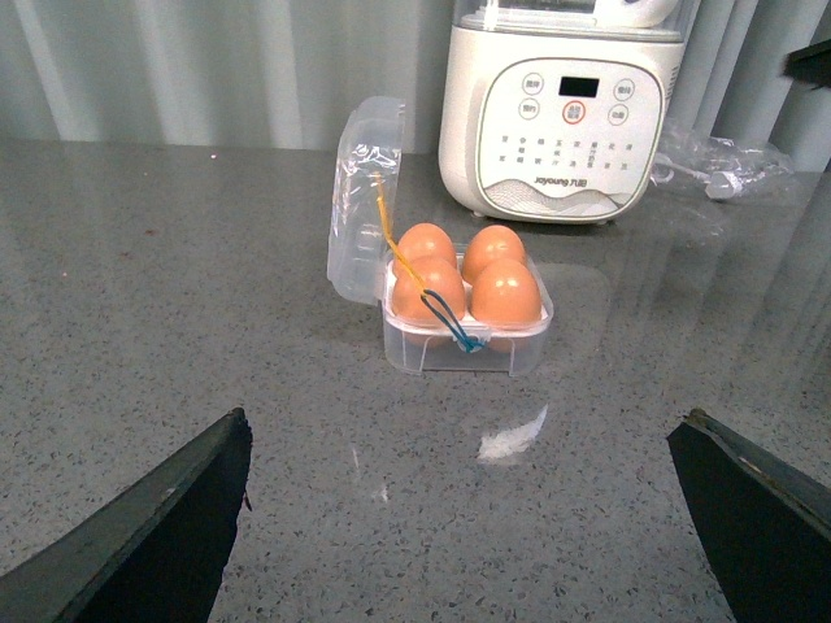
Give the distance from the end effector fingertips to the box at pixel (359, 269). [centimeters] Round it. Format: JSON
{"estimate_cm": 19}
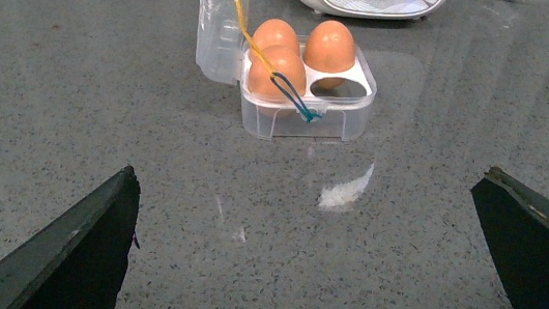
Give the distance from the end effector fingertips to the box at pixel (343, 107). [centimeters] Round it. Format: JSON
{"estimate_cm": 20}
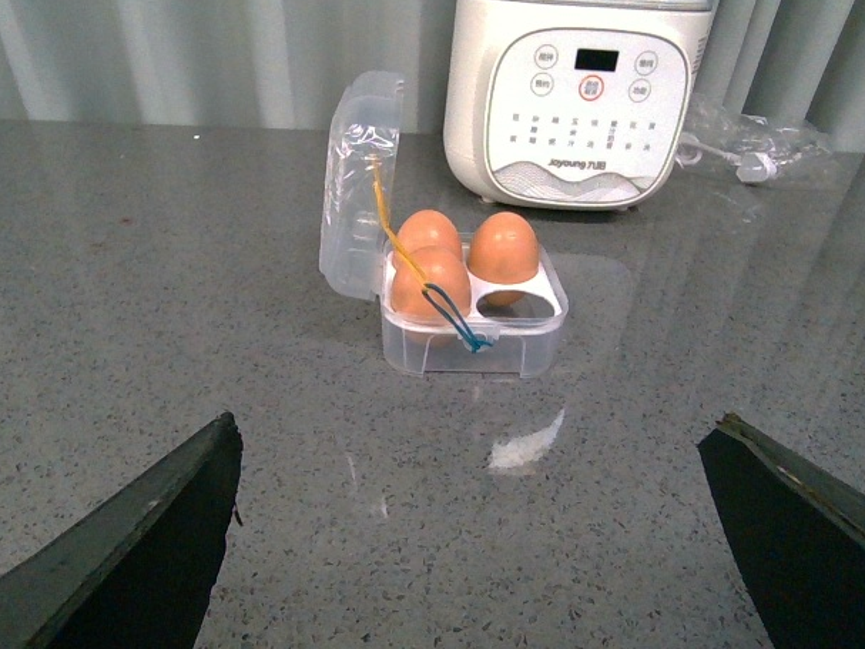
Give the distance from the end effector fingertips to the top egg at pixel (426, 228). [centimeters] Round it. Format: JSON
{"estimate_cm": 24}
